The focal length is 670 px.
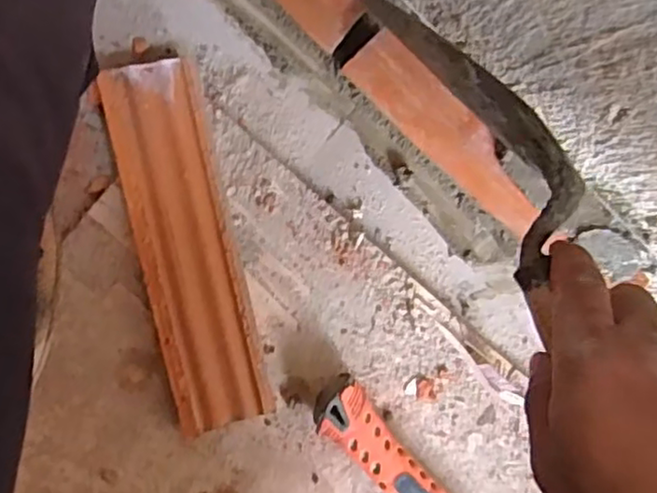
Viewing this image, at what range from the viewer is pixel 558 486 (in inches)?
10.17

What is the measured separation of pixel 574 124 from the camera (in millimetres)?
368

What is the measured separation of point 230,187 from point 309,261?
71mm

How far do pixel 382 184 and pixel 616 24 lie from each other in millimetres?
207

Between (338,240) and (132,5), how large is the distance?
20.3 centimetres

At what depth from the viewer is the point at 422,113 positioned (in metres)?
0.42

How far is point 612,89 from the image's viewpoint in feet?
1.05

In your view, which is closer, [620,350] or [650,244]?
[620,350]

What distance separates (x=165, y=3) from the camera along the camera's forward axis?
43.6 cm

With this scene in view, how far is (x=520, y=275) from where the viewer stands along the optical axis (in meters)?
0.32

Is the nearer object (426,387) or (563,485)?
(563,485)

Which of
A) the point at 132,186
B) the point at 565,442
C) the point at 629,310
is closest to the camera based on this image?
the point at 565,442

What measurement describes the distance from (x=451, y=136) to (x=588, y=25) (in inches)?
5.07

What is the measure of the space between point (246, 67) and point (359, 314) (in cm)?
18.2

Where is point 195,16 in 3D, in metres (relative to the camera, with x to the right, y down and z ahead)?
(-0.088, -0.151, 0.440)

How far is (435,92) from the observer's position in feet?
1.31

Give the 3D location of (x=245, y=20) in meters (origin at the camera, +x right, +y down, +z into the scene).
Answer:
(-0.055, -0.151, 0.446)

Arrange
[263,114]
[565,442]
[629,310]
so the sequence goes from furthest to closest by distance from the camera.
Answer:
[263,114]
[629,310]
[565,442]

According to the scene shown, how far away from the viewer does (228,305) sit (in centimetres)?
41.9

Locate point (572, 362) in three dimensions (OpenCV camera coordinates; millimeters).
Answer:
(94, 45, 263)

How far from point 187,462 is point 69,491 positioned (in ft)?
0.25

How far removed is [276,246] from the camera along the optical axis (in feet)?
1.45
